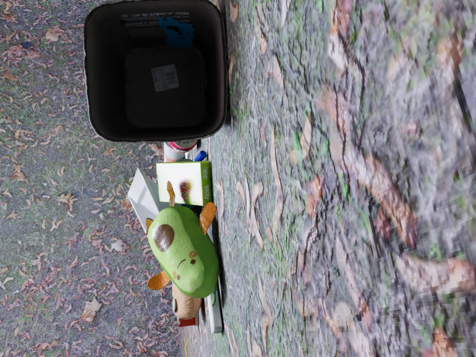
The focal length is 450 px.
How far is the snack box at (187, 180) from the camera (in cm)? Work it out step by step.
Edges: (157, 182), (211, 182)
Actual size ≈ 11.1 cm
Size in the image = 211 - 157 = 54 px
Distance = focal length · actual size / size in the image = 450 · 11.1 / 54 = 92.5 cm
